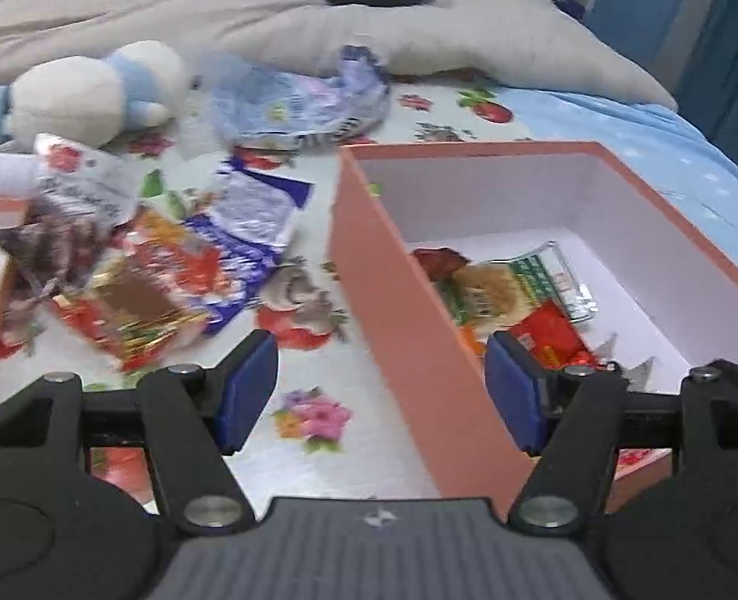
Q1. Give me the depth of the spot at pixel column 639, row 102. Answer in mm.
A1. 960

Q2. Could you estimate how far the spot at pixel column 642, row 239 is from the camera? Answer in mm.
A2. 536

Q3. From this vantage point, how far off is the spot at pixel column 494, row 316? Answer in mm.
A3. 506

Q4. Find which of the spot at pixel column 61, row 67 and the spot at pixel column 605, row 263 lies farther from the camera.
A4. spot at pixel column 605, row 263

Q5. Can you tell if the spot at pixel column 45, row 526 is more than 100mm away from the camera? Yes or no?
A5. No.

